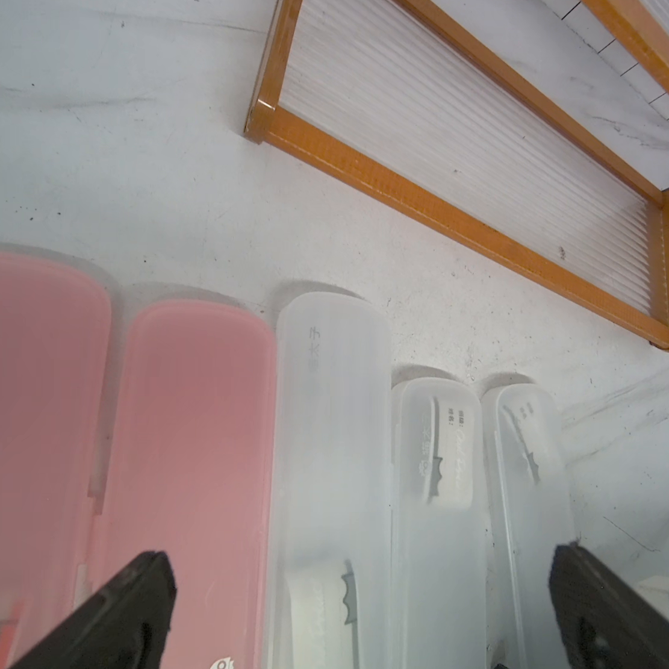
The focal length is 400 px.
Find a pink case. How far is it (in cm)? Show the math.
Position in the image: (191, 457)
Opposite edges: (105, 493), (268, 502)
Span in the image = sqrt((268 - 105)^2 + (502 - 493)^2) = 163 px
True span ≈ 7.7 cm
Distance = focal length * true span / span in the image = 400 * 7.7 / 163 = 18.9 cm
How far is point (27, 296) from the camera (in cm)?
17.0
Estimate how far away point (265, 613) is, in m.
0.211
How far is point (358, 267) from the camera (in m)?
0.280
